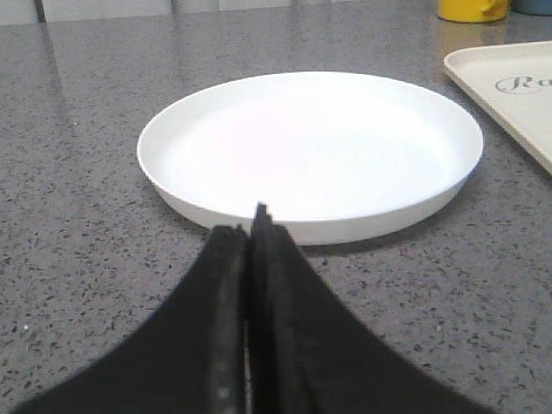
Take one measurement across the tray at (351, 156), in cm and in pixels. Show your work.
True span ≈ 17.1 cm
Edges: (138, 158), (478, 158)
Span in pixels = 478 - 138 = 340 px
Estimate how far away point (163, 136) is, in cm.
34.3
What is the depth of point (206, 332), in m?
0.074
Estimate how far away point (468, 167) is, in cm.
27.5
